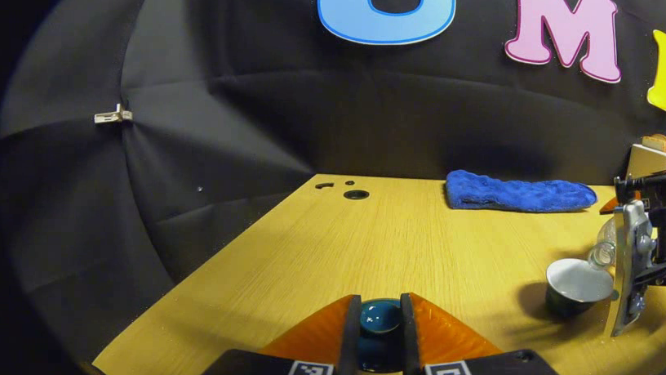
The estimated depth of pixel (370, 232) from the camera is 0.389 metres.
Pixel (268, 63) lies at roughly 0.526 metres from the camera.
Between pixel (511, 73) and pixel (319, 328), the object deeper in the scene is pixel (511, 73).
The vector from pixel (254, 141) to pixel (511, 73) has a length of 0.640 metres.
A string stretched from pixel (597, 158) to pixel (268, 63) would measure 0.891 metres.
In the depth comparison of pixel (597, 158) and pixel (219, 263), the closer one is pixel (219, 263).
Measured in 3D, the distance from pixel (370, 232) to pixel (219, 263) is 0.225 metres.
